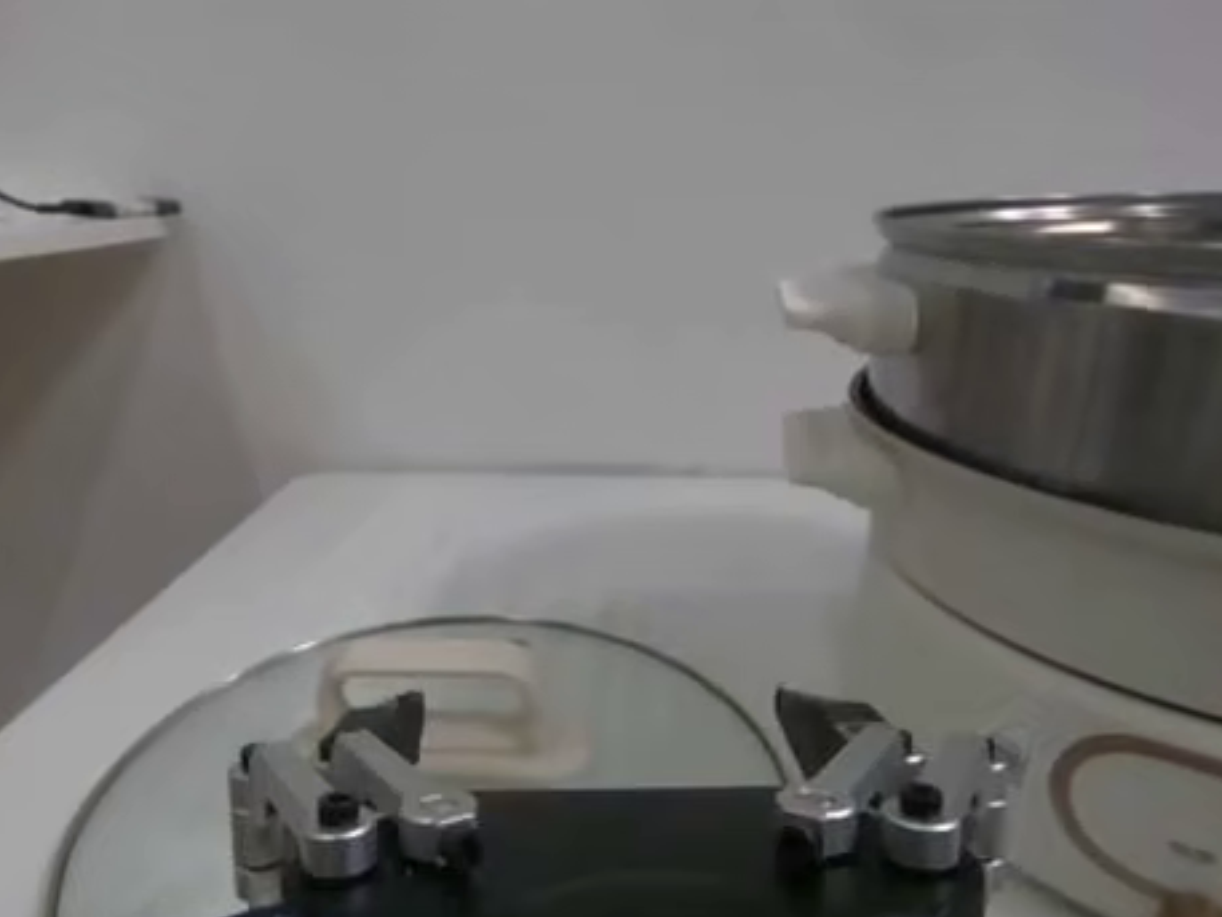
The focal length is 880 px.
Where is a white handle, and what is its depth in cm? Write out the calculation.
Position in the image: (843, 303)
Edge pixels: (782, 311), (915, 311)
Apparent span = 915 − 782 = 133 px
Actual span ≈ 4.5 cm
Depth = focal length × actual span ÷ apparent span = 880 × 4.5 ÷ 133 = 29.8 cm
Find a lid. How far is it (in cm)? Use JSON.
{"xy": [621, 723], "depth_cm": 39.9}
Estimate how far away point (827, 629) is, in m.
0.478
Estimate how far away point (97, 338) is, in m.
0.727
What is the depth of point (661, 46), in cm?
59.8
